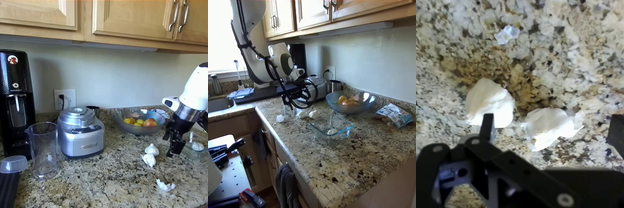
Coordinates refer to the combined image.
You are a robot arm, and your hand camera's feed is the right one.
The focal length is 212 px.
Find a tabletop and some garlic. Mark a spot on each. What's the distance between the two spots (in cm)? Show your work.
Tabletop: pixel (601, 58), depth: about 21.4 cm
Garlic: pixel (548, 127), depth: about 22.6 cm
Offset across the image: about 8.8 cm
Depth offset = 22.6 - 21.4 = 1.2 cm
Distance = sqrt(offset across the image^2 + depth offset^2) = sqrt(8.8^2 + 1.2^2) = 8.9 cm
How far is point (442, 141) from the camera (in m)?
0.33
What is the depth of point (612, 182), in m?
0.09
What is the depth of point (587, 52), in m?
0.21
